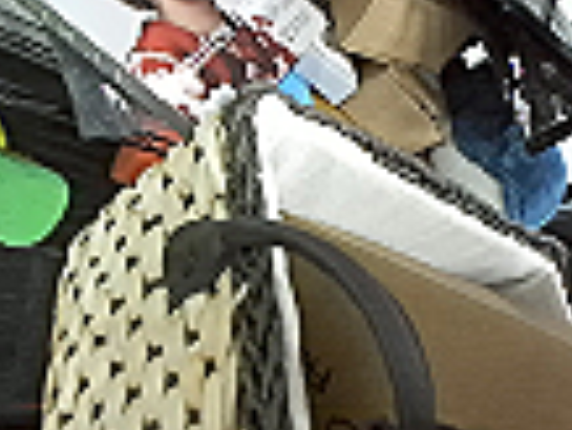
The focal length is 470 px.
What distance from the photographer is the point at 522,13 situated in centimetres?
44.7

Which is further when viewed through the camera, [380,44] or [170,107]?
[380,44]

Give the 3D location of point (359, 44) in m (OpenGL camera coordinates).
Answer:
(0.082, 0.189, -0.527)

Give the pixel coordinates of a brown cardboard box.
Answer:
(511, 359)

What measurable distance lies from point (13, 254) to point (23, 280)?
51mm

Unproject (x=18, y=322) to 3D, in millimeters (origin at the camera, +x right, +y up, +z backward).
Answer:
(-476, -193, -857)

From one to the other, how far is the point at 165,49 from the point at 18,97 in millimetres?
658

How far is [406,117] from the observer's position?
594 mm

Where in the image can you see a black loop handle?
(327, 296)

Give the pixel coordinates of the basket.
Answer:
(144, 348)

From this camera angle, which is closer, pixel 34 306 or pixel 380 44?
pixel 380 44

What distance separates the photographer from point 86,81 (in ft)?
1.340

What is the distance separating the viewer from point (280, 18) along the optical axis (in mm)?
446

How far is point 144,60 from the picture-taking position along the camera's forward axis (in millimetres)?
378

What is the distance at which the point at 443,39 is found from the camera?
0.532 m

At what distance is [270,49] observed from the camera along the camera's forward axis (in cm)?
43.1

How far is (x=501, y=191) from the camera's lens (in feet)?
1.889

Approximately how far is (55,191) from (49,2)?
36.0cm

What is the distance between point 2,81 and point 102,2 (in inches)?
24.83
